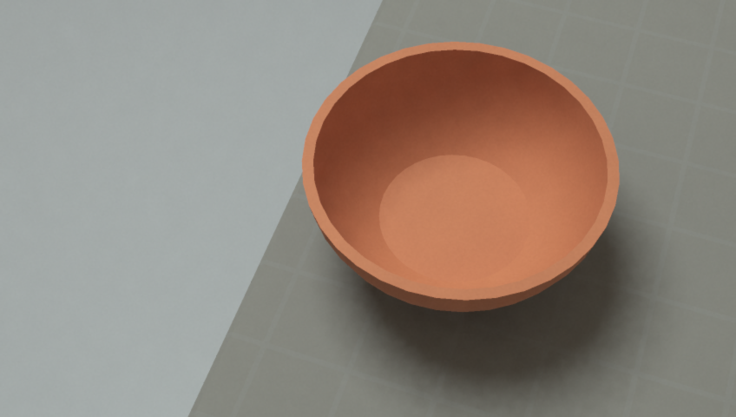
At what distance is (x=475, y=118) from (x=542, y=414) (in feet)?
0.29

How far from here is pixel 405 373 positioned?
0.929ft

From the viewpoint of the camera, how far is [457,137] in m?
0.32

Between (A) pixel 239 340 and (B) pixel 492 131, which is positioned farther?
(B) pixel 492 131

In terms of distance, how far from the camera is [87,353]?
128.7cm

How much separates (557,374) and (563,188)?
0.05 meters

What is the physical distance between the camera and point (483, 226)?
30.3cm

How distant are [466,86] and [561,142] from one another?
0.105 feet

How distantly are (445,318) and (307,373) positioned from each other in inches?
1.58

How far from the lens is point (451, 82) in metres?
0.31

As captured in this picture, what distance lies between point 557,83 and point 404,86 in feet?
0.14

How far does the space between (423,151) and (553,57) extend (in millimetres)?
59

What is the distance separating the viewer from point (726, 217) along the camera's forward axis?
0.31 meters

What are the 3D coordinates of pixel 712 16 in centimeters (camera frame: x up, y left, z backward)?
(6.3, -11.2, -35.1)

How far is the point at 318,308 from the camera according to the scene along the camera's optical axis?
29.4 cm

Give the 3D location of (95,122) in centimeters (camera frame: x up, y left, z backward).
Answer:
(11.9, 37.5, -147.9)

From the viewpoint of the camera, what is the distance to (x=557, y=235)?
294 mm

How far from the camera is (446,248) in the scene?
0.30 meters

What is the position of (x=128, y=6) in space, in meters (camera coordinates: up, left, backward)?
(0.299, 0.355, -1.598)
